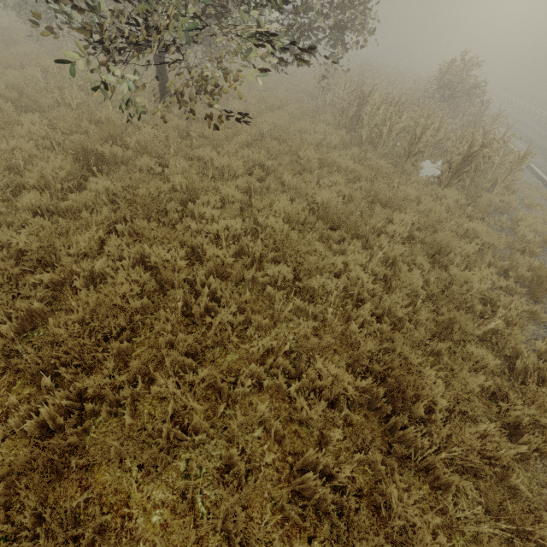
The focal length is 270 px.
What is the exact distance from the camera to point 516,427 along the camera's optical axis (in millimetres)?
3338

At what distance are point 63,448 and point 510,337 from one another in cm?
551

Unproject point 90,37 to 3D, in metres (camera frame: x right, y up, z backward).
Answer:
(-3.21, 4.13, -4.79)

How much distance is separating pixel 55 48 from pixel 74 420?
56.5 ft

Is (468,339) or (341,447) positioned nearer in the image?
(341,447)

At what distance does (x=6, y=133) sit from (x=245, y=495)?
8.33 meters

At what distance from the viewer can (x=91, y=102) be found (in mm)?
7418

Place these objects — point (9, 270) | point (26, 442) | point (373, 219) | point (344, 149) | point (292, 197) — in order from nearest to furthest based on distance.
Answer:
point (26, 442) → point (9, 270) → point (373, 219) → point (292, 197) → point (344, 149)

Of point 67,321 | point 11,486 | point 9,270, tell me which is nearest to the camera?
point 11,486

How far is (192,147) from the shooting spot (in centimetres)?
742

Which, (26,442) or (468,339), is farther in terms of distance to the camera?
(468,339)

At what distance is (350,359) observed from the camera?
362 cm

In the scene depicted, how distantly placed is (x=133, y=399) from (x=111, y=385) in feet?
0.91

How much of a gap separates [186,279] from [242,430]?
2.00 metres

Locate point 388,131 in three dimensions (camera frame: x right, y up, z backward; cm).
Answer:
(393, 487, -936)

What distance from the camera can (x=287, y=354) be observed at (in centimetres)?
366

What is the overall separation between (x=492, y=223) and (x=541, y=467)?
6256 mm

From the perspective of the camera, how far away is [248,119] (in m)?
9.92

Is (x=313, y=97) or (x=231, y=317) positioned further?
(x=313, y=97)

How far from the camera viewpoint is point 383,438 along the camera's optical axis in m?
3.09

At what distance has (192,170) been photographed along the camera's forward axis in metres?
5.93

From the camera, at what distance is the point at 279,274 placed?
14.3 feet

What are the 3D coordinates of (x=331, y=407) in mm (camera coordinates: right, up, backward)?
(684, -1587, -3244)
